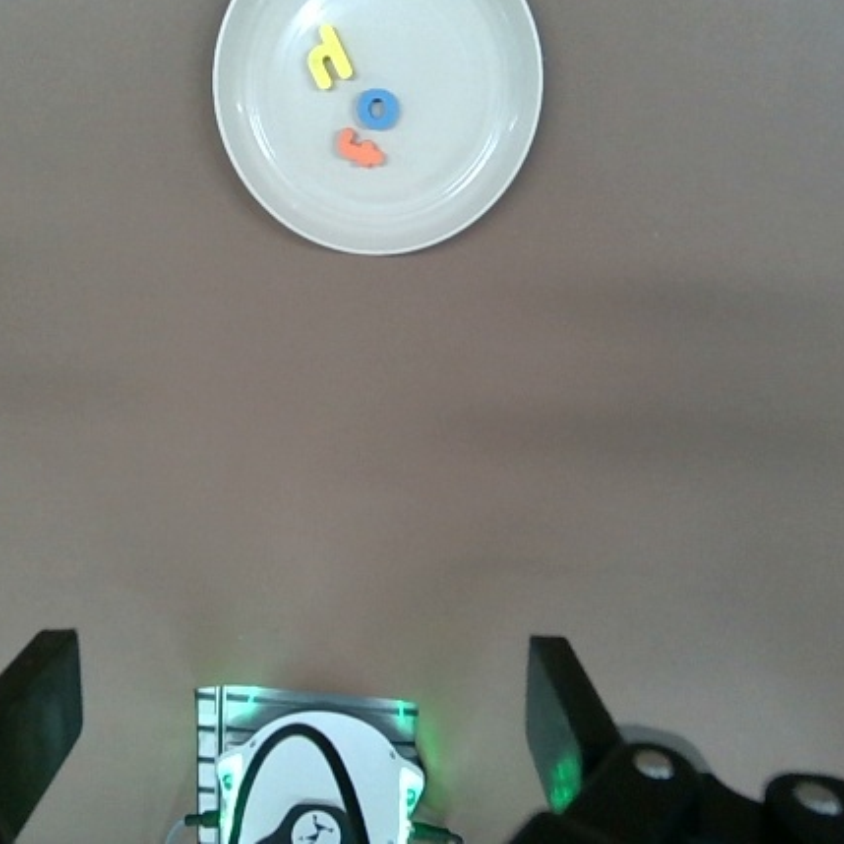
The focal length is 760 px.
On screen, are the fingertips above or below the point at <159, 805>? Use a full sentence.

In the shot, the fingertips are above the point at <159, 805>.

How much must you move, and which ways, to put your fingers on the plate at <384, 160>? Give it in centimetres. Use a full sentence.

Seen from the gripper's frame, the fingertips reach the plate at <384, 160> by moving 2.9cm right, 15.9cm up and 34.6cm forward.

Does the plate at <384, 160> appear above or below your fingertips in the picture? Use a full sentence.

In the picture, the plate at <384, 160> is above the fingertips.

